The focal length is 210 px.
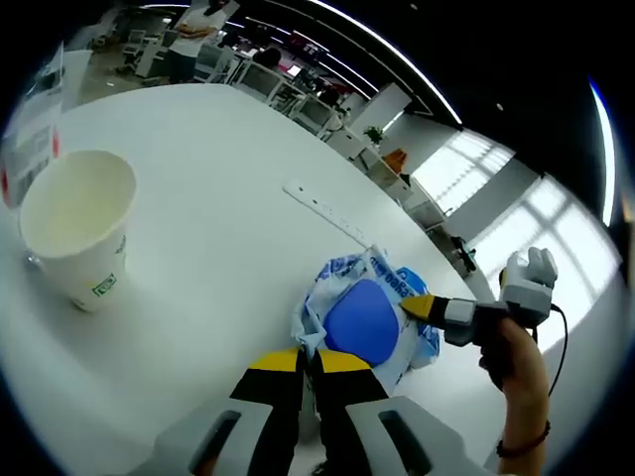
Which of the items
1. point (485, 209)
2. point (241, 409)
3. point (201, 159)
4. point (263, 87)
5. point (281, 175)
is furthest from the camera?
point (485, 209)

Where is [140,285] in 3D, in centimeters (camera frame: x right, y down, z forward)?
(-9.1, 1.7, 7.9)

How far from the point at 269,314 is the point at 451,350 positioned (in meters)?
0.339

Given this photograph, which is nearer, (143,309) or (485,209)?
(143,309)

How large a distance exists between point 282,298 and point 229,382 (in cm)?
6.8

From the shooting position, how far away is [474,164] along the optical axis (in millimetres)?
2545

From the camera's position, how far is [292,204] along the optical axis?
0.219 m

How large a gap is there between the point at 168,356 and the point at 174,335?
11mm

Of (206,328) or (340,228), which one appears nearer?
(206,328)

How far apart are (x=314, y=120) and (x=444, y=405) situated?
2.770 meters

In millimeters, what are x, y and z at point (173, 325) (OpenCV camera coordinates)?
(-71, 36, 81)

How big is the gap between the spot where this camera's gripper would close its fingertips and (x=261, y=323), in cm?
3.2

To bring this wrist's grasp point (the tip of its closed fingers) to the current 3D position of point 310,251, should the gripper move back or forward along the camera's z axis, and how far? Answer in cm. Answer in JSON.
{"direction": "forward", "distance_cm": 6.7}

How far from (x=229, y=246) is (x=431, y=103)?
542.2cm

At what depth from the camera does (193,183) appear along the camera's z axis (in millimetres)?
144

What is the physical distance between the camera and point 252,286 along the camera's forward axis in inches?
5.10

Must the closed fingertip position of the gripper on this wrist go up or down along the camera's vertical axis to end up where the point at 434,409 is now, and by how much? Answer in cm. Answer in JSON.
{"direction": "down", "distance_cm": 12.8}

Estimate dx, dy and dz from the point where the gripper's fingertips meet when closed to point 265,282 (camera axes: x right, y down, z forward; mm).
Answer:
(-32, -30, 14)

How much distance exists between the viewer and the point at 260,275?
139 mm

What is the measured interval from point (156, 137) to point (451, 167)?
13.165ft

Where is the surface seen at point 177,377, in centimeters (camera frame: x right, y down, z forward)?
(-6.4, 5.7, 6.7)

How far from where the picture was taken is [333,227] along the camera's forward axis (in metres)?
0.251

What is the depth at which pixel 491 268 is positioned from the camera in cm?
186.2

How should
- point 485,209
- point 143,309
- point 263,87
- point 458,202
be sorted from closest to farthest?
point 143,309
point 263,87
point 485,209
point 458,202

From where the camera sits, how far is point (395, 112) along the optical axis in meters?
3.999

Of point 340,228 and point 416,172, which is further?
point 416,172

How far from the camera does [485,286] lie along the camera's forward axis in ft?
5.974
